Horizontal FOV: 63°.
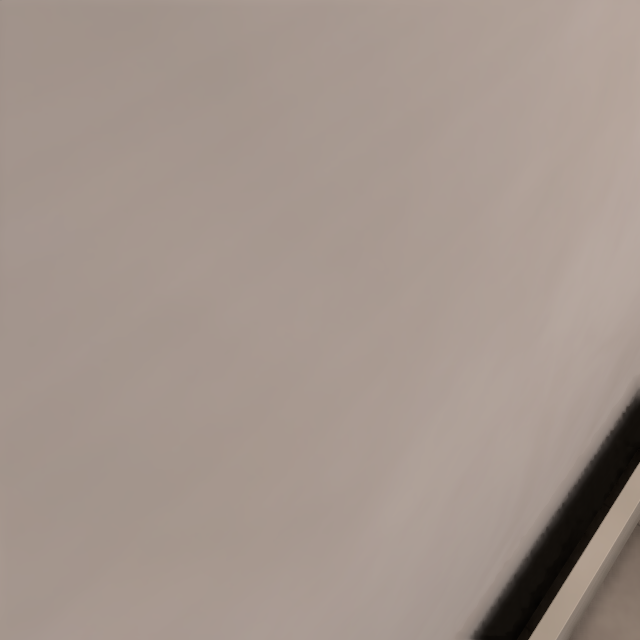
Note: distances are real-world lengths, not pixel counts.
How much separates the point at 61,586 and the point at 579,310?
504 mm

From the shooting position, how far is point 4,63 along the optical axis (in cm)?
11.1

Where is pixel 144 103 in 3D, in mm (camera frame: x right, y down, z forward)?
(-46, -57, 136)

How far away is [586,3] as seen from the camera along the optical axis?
27.9cm

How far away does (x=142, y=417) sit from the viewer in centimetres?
17.9

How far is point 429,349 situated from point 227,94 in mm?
208

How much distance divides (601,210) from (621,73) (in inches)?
4.84

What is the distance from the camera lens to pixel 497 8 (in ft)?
0.740

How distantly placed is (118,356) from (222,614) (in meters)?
0.181

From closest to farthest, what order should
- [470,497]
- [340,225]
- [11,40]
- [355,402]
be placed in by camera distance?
[11,40] → [340,225] → [355,402] → [470,497]

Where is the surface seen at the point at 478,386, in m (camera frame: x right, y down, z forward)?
(0.124, 0.052, 0.407)

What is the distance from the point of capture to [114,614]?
8.31 inches

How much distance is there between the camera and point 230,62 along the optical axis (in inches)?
5.83

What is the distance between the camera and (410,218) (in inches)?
9.63

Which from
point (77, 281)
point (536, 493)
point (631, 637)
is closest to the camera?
point (77, 281)

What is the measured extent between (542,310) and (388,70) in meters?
0.309

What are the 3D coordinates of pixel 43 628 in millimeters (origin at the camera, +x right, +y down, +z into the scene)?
(-99, 111, 187)

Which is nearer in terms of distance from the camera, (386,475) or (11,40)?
(11,40)

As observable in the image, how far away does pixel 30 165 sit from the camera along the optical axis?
123mm

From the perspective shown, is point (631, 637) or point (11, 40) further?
point (631, 637)

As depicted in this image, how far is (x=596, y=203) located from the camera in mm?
427

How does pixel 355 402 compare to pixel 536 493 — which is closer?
pixel 355 402

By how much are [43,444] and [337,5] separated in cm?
16.4
